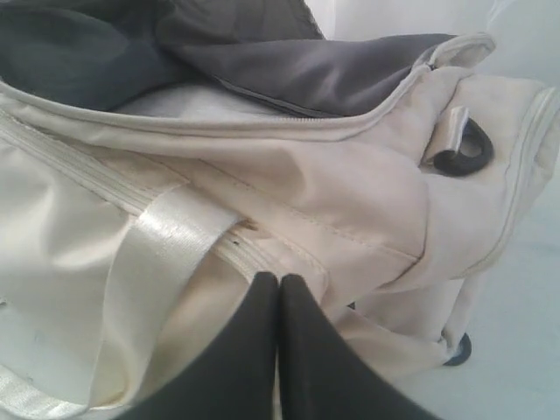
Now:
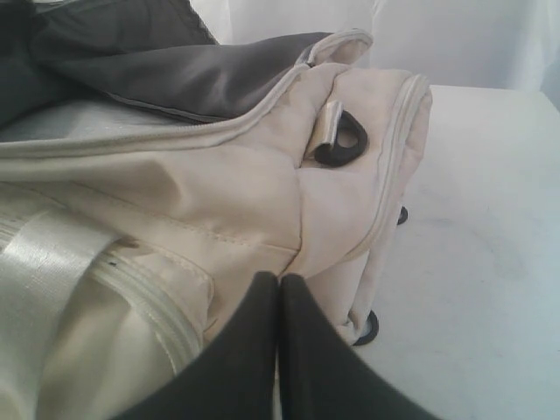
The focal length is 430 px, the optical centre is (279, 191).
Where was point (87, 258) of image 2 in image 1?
[214, 235]
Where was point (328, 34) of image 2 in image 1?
[451, 37]
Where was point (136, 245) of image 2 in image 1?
[256, 228]
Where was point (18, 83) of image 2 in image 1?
[143, 63]
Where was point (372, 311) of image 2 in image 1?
[466, 333]
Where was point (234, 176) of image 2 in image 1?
[360, 173]
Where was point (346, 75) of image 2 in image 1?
[471, 81]
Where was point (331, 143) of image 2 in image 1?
[455, 150]
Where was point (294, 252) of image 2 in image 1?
[414, 259]
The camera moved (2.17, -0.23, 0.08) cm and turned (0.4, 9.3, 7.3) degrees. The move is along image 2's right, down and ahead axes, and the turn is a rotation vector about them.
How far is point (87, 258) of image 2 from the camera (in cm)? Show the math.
Same point in image 1: (214, 235)
Lens distortion: small
Without the rotation = (214, 235) rotated by (-0.4, -9.3, -7.3) degrees = (147, 253)
Parallax in x = 147 − 87 = 60 px
Pixels from centre = 147 − 279 = -132 px
Depth = (focal length × move right − pixels from centre × move ahead) ÷ parallax = (430 × 2.17 − (-132) × 0.08) ÷ 60 = (933.1 − (-10.56)) ÷ 60 = 943.66 ÷ 60 = 15.7 cm
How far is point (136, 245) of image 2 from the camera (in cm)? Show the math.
Same point in image 1: (256, 228)
Lens distortion: small
Without the rotation = (256, 228) rotated by (-0.4, -9.3, -7.3) degrees = (190, 239)
Parallax in x = 190 − 136 = 54 px
Pixels from centre = 190 − 279 = -89 px
Depth = (focal length × move right − pixels from centre × move ahead) ÷ parallax = (430 × 2.17 − (-89) × 0.08) ÷ 54 = (933.1 − (-7.12)) ÷ 54 = 940.22 ÷ 54 = 17.4 cm
